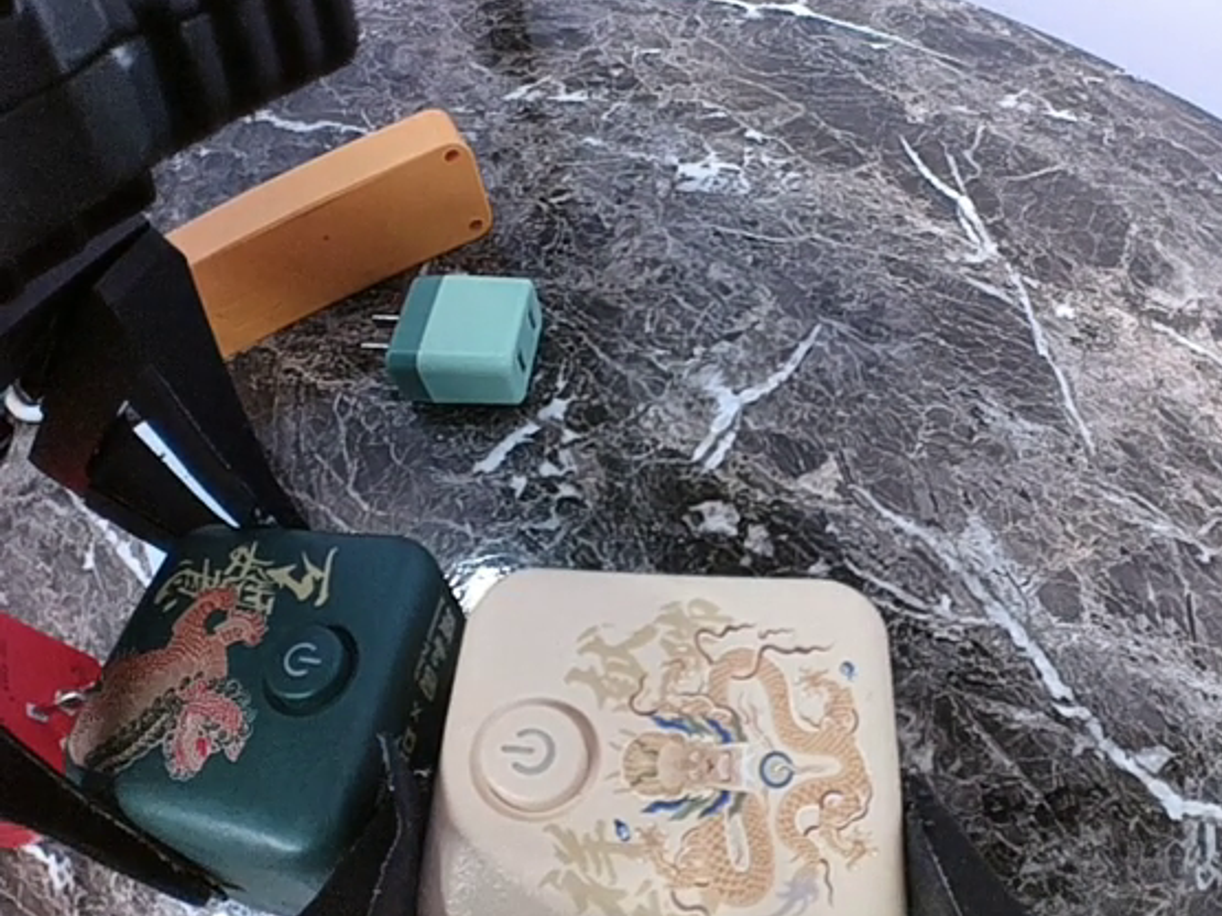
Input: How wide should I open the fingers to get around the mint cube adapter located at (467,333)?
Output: 0.049m.
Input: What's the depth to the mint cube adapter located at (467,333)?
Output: 0.237m.
